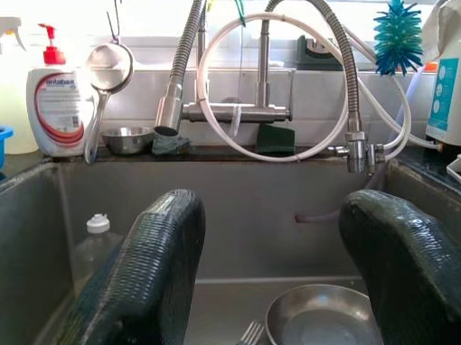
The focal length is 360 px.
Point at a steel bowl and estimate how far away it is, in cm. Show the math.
Position in the image: (123, 140)
Edge pixels: (104, 142), (153, 139)
Apparent size = sqrt((153 - 104)**2 + (142 - 139)**2) = 49 px
Physical size ~ 7.4 cm
Distance = focal length * physical size / apparent size = 360 * 7.4 / 49 = 54.4 cm
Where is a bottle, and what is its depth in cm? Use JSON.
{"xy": [2, 72], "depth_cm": 52.4}
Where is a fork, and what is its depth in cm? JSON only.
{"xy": [249, 340], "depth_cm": 49.1}
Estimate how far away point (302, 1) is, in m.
0.510
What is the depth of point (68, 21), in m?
0.543
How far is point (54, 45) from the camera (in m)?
0.524
